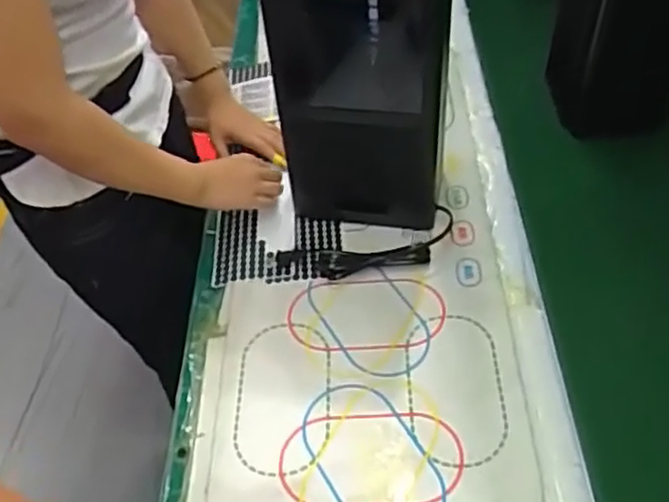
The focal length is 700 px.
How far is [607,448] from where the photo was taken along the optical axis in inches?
46.01

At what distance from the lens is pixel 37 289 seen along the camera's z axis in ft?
7.04

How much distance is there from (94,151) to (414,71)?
0.55m

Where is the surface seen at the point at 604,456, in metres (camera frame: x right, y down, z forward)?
(0.458, 0.350, 1.167)

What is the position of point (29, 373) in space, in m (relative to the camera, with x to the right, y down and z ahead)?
(-0.978, 0.393, 2.302)

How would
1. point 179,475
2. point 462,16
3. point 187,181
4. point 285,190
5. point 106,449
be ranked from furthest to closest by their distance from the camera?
point 106,449 → point 462,16 → point 285,190 → point 187,181 → point 179,475

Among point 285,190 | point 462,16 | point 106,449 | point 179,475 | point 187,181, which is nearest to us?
point 179,475

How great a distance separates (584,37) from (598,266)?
1.221 feet

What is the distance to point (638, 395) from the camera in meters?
1.15

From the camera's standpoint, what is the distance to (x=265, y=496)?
2.340 ft

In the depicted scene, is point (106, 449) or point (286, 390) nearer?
point (286, 390)

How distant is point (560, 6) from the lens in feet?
3.93

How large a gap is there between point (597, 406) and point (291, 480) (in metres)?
0.69

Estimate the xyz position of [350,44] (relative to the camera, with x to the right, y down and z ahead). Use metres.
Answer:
(0.024, -0.313, 1.060)

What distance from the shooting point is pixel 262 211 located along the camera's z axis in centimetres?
94.1

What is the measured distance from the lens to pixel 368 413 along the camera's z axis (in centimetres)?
76.4

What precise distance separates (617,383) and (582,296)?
0.523 feet

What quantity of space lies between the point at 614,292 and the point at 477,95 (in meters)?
0.40

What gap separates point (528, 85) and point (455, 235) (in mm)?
388

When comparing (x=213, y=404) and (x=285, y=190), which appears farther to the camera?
(x=285, y=190)

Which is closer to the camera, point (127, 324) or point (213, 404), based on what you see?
point (213, 404)

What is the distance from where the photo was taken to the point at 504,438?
723 mm

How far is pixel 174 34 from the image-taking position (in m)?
1.09
